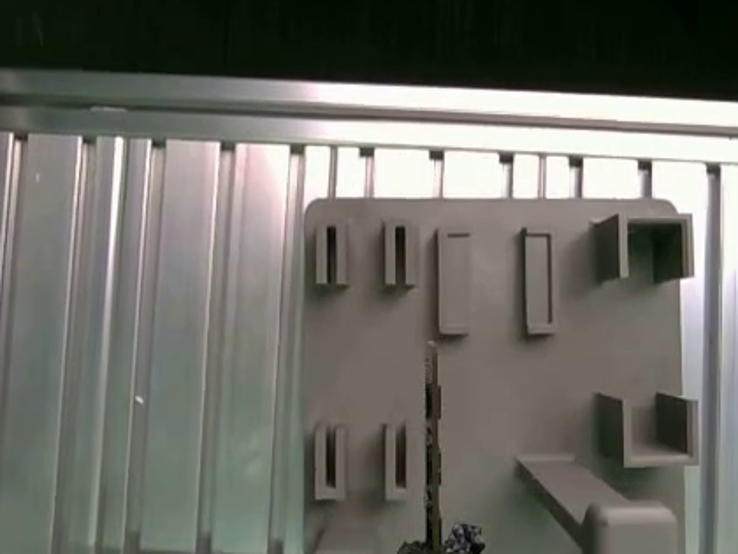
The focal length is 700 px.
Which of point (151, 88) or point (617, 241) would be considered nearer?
point (617, 241)

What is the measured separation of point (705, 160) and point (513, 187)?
4.38 inches

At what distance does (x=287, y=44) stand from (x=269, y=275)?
0.903 meters

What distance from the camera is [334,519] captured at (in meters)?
0.376

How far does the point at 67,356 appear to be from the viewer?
0.391m

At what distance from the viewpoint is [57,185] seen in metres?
0.396

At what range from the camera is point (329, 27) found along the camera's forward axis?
1198 millimetres

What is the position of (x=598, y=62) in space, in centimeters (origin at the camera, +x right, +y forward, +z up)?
(39.8, 119.4, 37.2)

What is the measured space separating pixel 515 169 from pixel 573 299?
0.080 metres

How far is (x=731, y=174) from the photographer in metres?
0.390

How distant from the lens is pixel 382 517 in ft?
1.233

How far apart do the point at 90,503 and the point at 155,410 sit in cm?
6.2

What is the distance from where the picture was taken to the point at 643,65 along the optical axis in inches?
47.01

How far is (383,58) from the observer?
1195 millimetres

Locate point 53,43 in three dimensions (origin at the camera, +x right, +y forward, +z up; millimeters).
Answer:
(-541, 1206, 402)

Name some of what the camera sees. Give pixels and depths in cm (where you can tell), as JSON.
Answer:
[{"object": "fixture plate", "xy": [498, 379], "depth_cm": 37.8}, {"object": "ram", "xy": [431, 431]}]

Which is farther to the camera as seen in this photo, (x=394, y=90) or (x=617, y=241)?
(x=394, y=90)
